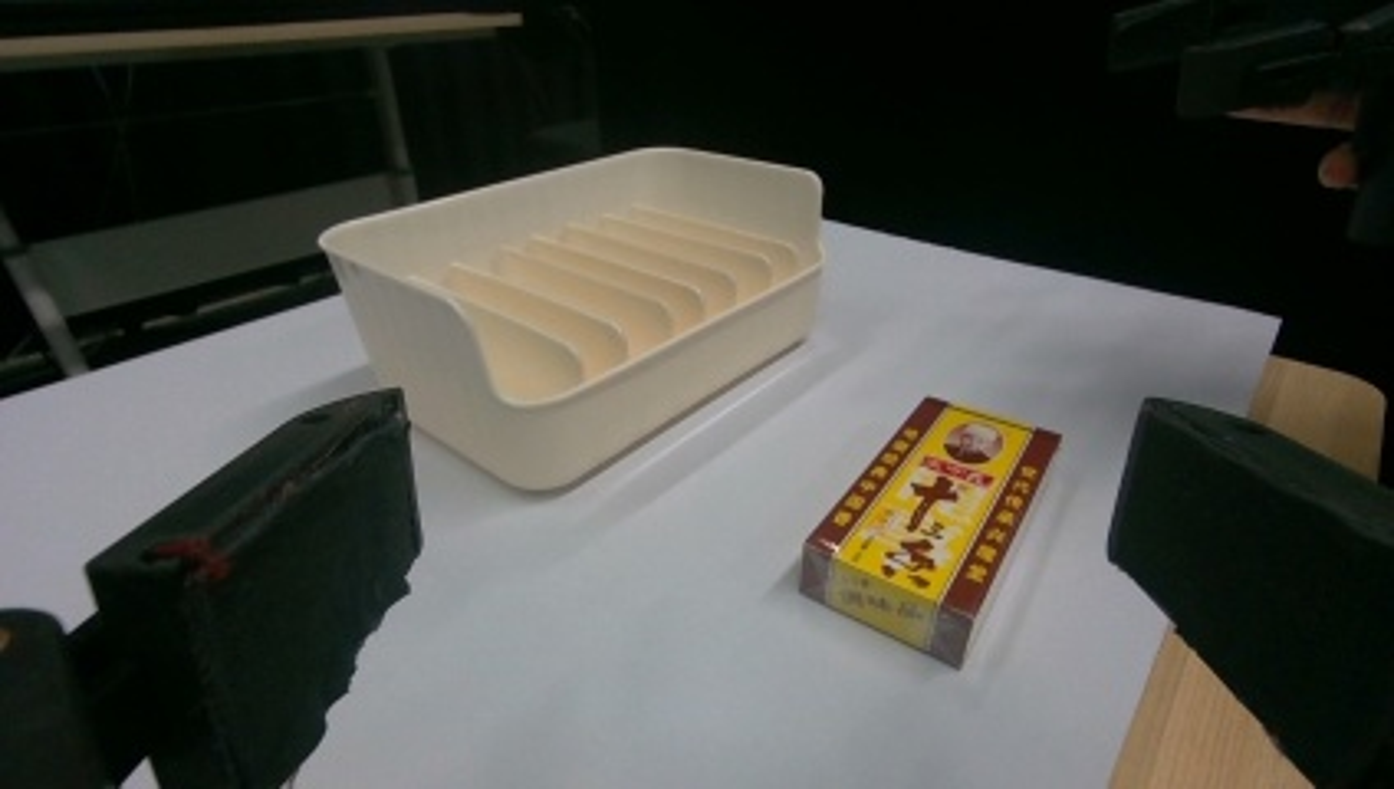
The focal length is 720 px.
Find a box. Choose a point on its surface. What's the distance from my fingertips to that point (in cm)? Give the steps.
Where the fingertips would meet: pixel (758, 442), depth ≈ 11.4 cm
Box: pixel (909, 550), depth ≈ 23.8 cm
Forward = object depth − fingertip depth = 23.8 − 11.4 = 12.4 cm
Right of the fingertips ≈ 6.1 cm
Down from the fingertips ≈ 4.4 cm
Total distance = √(forward² + right² + down²) = √(12.4² + 6.1² + 4.4²) = 14.5 cm
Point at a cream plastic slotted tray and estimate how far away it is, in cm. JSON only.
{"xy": [511, 340], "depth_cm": 31.0}
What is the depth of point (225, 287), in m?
1.952
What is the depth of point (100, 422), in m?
0.358
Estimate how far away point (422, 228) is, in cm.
35.0
